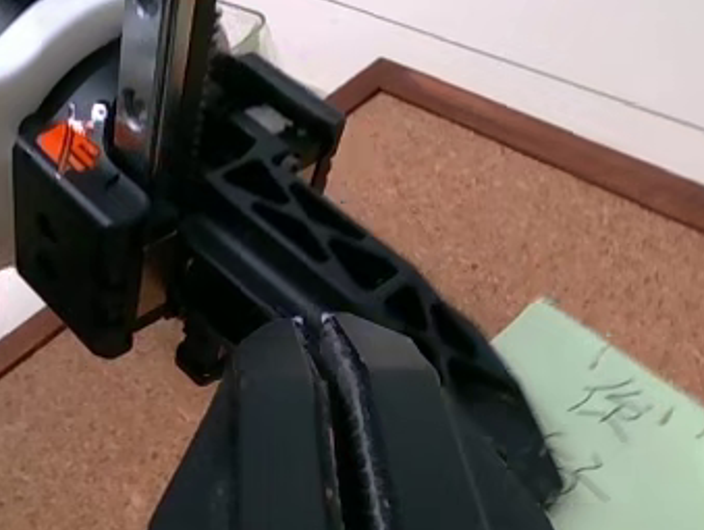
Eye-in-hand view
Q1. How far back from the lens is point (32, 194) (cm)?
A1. It's 13.4cm away.

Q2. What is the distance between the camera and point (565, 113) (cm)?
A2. Looks like 35.9cm.

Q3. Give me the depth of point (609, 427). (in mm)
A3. About 137mm from the camera.

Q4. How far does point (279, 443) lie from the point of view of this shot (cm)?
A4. Maybe 6.7cm.

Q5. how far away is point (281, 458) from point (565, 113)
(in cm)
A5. Around 31.7cm, point to point.

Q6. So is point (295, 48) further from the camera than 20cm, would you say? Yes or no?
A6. yes

